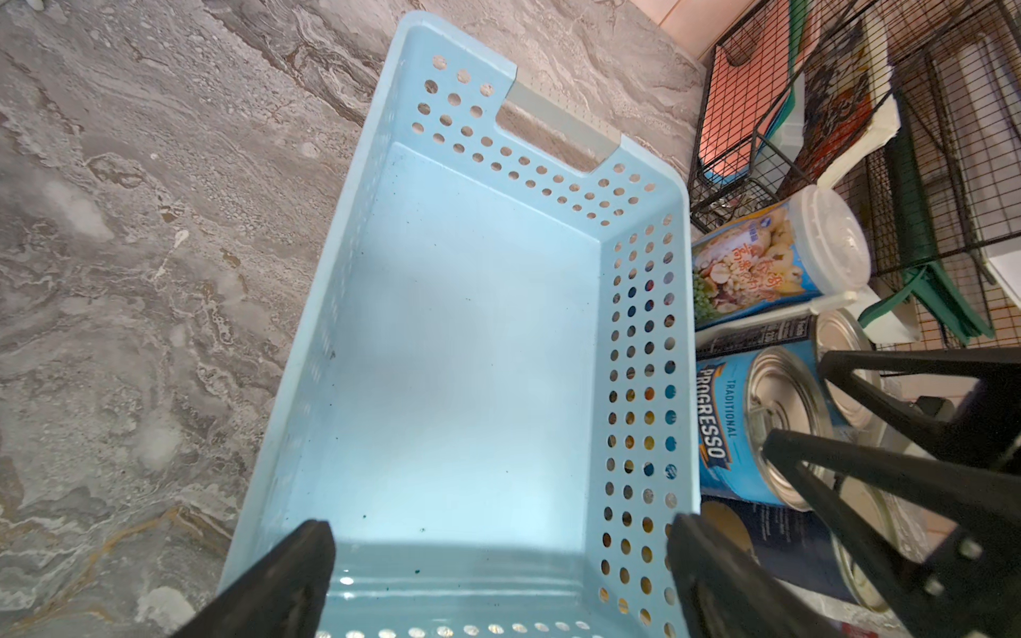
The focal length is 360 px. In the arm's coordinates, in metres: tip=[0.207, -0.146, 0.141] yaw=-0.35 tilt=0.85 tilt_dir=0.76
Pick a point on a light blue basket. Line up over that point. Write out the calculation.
Light blue basket: at (491, 461)
Where the gripper would land: (403, 476)
Offset right in the image ≈ 0.055 m
Offset up in the image ≈ 0.005 m
Image right, in the arm's axes = (cos(yaw), sin(yaw)) = (cos(-0.35), sin(-0.35)) = (0.939, -0.343)
Image up, in the arm's axes = (-sin(yaw), cos(yaw)) = (0.343, 0.939)
Move = offset right × image right + offset up × image up = 0.055 × (0.939, -0.343) + 0.005 × (0.343, 0.939) = (0.053, -0.014) m
Goal = tip + move = (0.207, -0.146) + (0.053, -0.014) = (0.260, -0.160) m
Length of the move = √(0.053² + (-0.014)²) = 0.055 m
Lined up before moving (within 0.02 m)? 0.055 ≥ 0.02, so no
